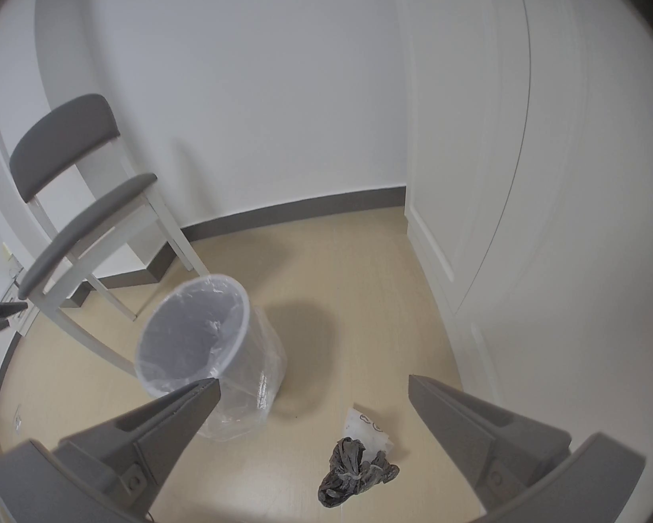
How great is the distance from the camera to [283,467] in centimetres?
27.8

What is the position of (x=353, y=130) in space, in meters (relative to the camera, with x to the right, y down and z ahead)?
(0.099, -0.467, 0.668)

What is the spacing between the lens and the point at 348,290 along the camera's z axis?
58.4cm

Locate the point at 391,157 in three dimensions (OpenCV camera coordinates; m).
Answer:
(0.252, -0.398, 0.734)

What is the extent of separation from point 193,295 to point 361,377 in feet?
1.269

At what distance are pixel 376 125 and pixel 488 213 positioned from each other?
0.581 metres

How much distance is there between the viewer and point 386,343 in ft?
1.480

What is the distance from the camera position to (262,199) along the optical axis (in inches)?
33.23

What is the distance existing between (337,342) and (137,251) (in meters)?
0.885

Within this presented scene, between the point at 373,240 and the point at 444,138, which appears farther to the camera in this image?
the point at 373,240

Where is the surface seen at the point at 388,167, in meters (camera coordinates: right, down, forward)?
(0.244, -0.369, 0.760)

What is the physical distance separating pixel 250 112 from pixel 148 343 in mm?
751

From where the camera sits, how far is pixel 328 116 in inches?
25.08

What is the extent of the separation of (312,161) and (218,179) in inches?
15.76

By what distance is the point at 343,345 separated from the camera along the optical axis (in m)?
0.466

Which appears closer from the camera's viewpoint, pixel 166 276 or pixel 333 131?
pixel 333 131

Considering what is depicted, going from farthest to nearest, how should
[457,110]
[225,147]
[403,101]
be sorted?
[225,147], [403,101], [457,110]

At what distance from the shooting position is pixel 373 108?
614 mm

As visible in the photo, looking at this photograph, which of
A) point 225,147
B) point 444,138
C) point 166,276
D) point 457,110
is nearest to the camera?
point 457,110

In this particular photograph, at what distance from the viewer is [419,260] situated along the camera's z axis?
2.040 feet

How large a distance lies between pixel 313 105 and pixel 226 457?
100.9cm

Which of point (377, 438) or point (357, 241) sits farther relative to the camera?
point (357, 241)

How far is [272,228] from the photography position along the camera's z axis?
2.967 ft
